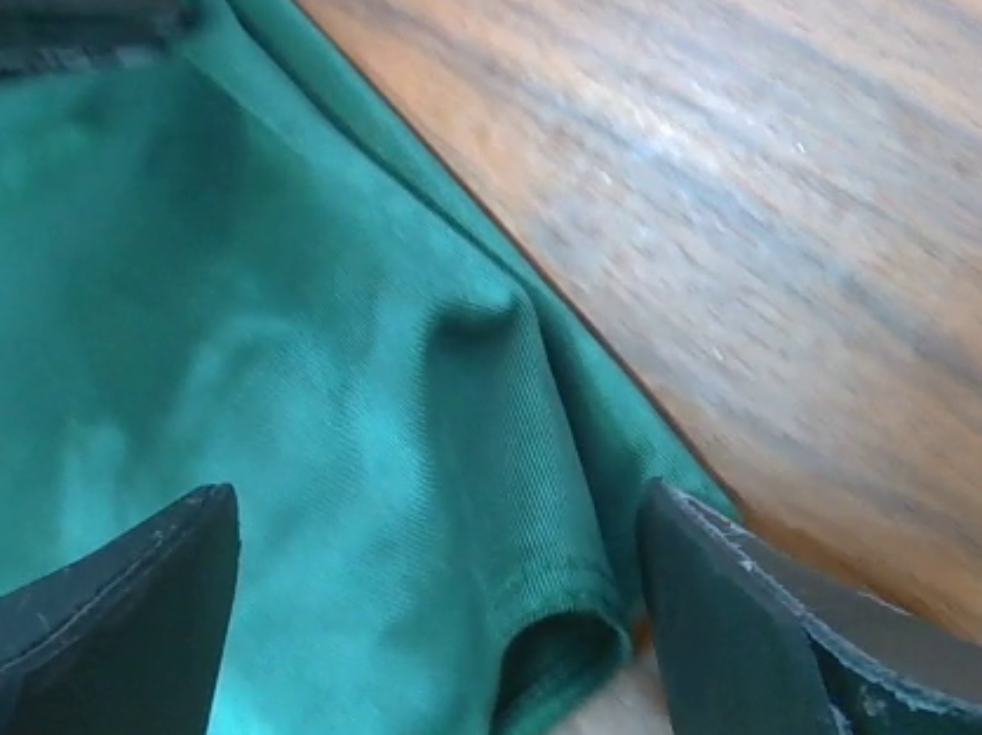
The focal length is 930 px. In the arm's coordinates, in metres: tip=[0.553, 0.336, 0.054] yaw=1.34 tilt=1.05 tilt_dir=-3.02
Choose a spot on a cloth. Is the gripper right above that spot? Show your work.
Cloth: pixel (120, 290)
Going straight down, the gripper lands at: (499, 498)
Offset right in the picture ~ -0.110 m
Offset up in the picture ~ 0.049 m
Picture right, in the arm's axes = (cos(yaw), sin(yaw)) = (cos(1.34), sin(1.34)) = (0.229, 0.973)
Picture up, in the arm's axes = (-sin(yaw), cos(yaw)) = (-0.973, 0.229)
Move = offset right * picture right + offset up * picture up = -0.110 * (0.229, 0.973) + 0.049 * (-0.973, 0.229) = (-0.073, -0.096) m
New position = tip + move = (0.553, 0.336) + (-0.073, -0.096) = (0.480, 0.240) m
Distance to move = sqrt((-0.073)**2 + (-0.096)**2) = 0.121 m
Lined up (within 0.02 m)? 0.121 >= 0.02, so no
